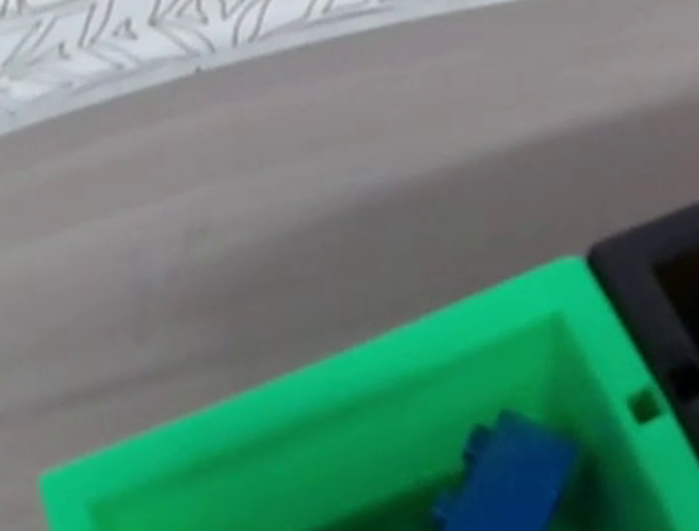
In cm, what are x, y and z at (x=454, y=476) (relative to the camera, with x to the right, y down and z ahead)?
(2.4, 4.9, 19.1)

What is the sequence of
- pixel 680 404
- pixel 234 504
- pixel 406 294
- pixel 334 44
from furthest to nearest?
pixel 334 44, pixel 406 294, pixel 234 504, pixel 680 404

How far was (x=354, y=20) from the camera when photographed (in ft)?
1.09

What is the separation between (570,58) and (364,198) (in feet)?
0.31

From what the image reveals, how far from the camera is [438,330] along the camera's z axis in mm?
162

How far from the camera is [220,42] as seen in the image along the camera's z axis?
13.49 inches

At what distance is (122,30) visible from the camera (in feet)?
1.07

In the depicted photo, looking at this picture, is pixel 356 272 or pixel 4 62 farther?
pixel 4 62

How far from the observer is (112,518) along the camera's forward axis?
15.5 centimetres

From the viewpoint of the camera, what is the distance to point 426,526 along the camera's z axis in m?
0.20

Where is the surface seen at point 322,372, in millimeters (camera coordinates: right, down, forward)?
(-5, 20, 160)

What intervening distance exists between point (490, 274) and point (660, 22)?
0.13 meters

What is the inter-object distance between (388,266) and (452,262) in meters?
0.02

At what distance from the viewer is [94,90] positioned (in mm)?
333

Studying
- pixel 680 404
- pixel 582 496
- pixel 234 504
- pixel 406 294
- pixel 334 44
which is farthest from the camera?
pixel 334 44

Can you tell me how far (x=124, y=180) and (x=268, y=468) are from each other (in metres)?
0.16

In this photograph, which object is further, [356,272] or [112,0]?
[112,0]

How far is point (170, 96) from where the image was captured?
12.10 inches

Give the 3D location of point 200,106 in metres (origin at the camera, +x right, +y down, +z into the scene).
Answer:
(-0.055, -0.059, 0.302)

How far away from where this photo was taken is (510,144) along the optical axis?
0.28 metres

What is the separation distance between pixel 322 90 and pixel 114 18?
0.315 feet

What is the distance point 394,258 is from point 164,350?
77mm
